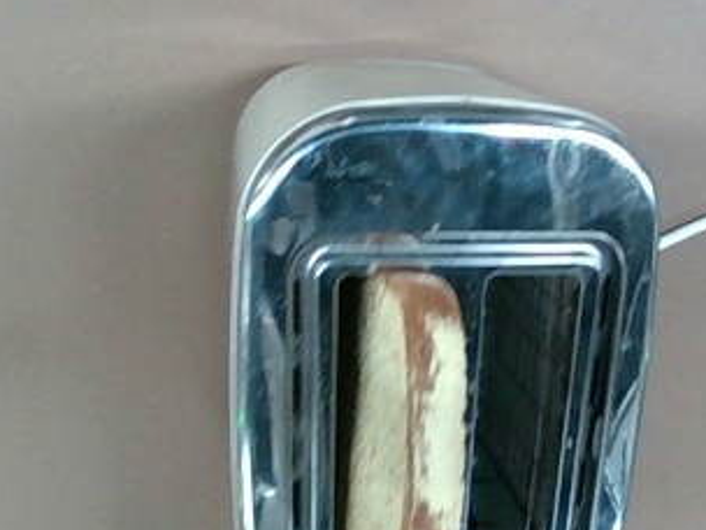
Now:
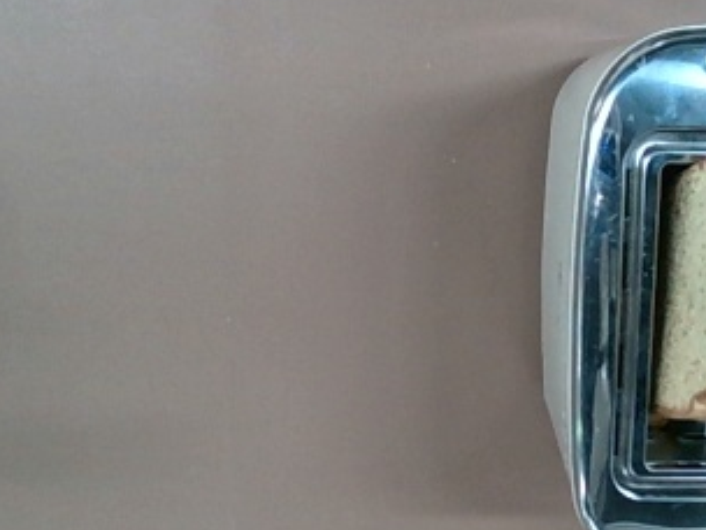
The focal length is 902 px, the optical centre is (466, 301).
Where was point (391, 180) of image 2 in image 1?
[34, 209]
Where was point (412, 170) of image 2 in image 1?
[61, 198]
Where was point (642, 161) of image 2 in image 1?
[313, 271]
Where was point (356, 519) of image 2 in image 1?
out of view
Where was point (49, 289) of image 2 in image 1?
out of view
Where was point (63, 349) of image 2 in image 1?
out of view
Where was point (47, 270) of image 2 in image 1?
out of view
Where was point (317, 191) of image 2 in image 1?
out of view
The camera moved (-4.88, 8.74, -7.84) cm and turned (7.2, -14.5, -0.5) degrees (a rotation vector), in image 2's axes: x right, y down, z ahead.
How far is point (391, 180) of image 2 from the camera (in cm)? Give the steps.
Match in image 1: (34, 209)
Lens distortion: small
With the camera's turn undone = (34, 209) rotated by (-7.2, 14.5, 0.5) degrees = (291, 324)
Disparity in y = 324 - 180 = 144 px
Pixels from centre = 324 - 301 = 23 px
Depth = (focal length · move down - pixels from centre · move ahead) / disparity = (902 · 8.74 - 23 · (-7.84)) / 144 = (7883.48 - (-180.32)) / 144 = 8063.8 / 144 = 56.0 cm
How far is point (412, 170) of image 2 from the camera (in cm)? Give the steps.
Match in image 1: (61, 198)
Lens distortion: small
With the camera's turn undone = (61, 198) rotated by (-7.2, 14.5, 0.5) degrees = (314, 313)
Disparity in y = 313 - 170 = 143 px
Pixels from centre = 313 - 301 = 12 px
Depth = (focal length · move down - pixels from centre · move ahead) / disparity = (902 · 8.74 - 12 · (-7.84)) / 143 = (7883.48 - (-94.08)) / 143 = 7977.56 / 143 = 55.8 cm
